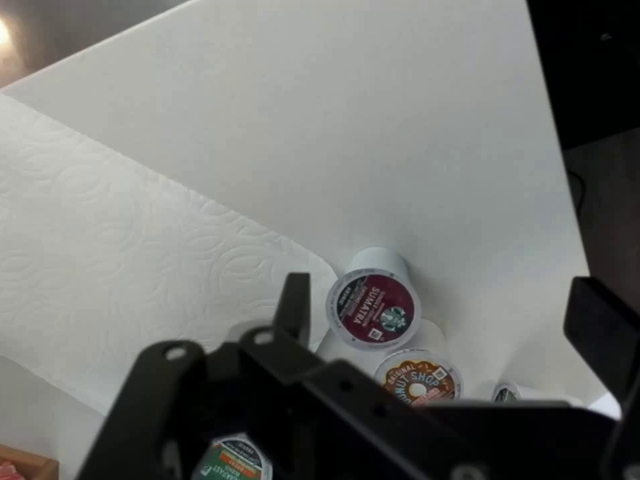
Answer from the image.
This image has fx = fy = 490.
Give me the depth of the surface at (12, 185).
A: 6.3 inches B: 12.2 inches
B: 12.2 inches
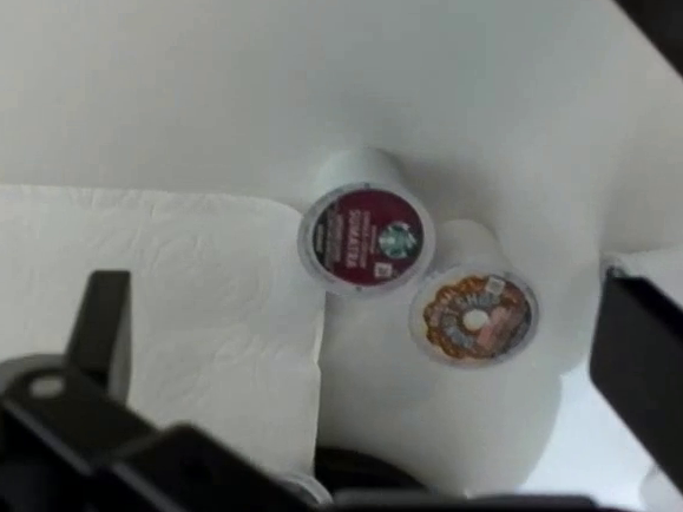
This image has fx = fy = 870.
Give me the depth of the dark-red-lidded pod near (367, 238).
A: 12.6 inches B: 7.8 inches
A: 12.6 inches
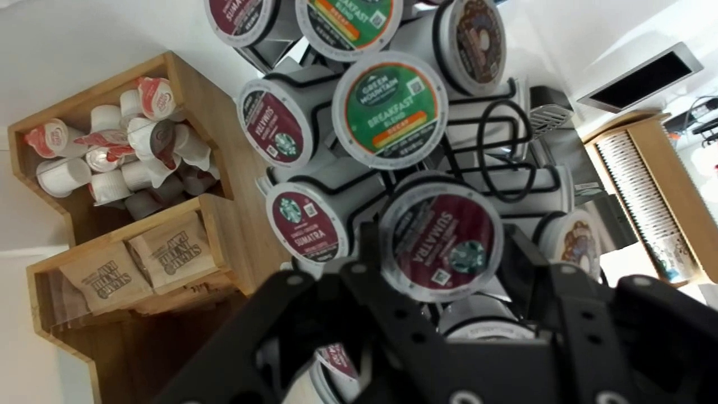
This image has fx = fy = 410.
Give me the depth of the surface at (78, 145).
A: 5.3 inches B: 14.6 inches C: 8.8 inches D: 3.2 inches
B: 14.6 inches
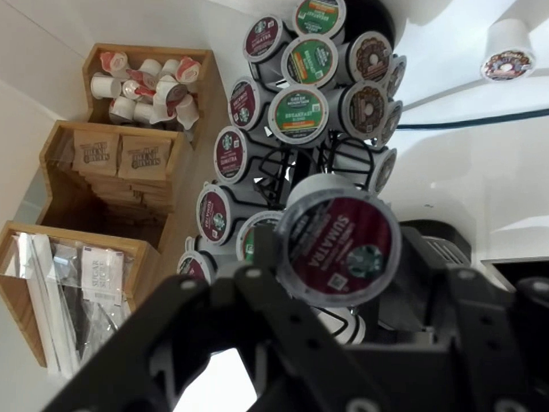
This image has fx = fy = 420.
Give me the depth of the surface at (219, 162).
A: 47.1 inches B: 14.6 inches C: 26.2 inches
B: 14.6 inches
